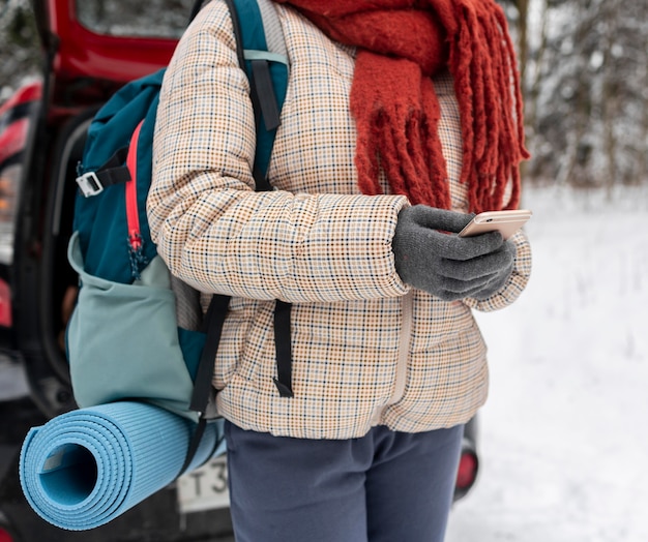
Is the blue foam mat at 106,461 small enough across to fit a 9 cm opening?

No.

